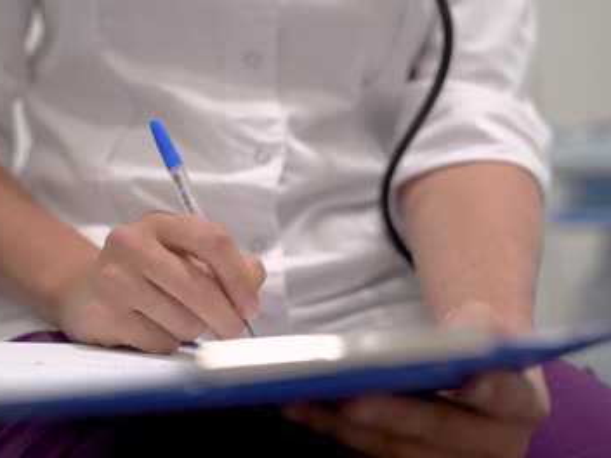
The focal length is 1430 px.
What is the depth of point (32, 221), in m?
0.92
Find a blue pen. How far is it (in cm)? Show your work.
Location: (179, 177)
Opposite edges: (153, 120), (252, 335)
Size in the image = sqrt((252 - 153)^2 + (335 - 120)^2) = 237 px
True size: about 13.8 cm
Depth = focal length * true size / size in the image = 1430 * 13.8 / 237 = 83.3 cm
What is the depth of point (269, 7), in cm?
98.0
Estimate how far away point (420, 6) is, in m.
1.04
